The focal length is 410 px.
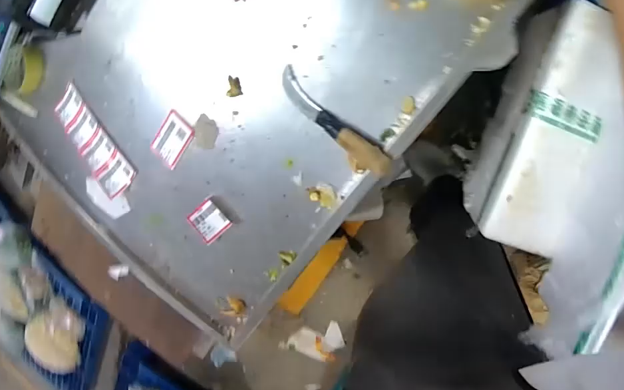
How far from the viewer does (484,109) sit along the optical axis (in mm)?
1135

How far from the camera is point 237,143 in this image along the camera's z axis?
549mm

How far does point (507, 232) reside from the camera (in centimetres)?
63.5

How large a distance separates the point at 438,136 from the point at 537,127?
25.53 inches

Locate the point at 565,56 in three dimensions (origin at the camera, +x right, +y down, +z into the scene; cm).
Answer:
(39.2, -21.8, 52.8)

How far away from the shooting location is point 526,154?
596 millimetres

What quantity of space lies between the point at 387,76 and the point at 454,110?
77.8 cm

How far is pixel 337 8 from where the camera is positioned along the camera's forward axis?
469 mm

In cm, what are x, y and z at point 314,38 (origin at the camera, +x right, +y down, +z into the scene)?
(-0.2, -19.3, 48.5)

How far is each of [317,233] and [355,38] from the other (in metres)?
0.257

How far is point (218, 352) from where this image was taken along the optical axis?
1.671m

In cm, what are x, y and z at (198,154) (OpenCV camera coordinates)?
(-16.4, -5.5, 56.7)

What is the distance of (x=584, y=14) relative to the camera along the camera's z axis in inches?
19.18

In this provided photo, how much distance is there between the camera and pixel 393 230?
1.409 meters

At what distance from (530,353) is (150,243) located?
587 millimetres

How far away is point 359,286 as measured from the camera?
58.22 inches
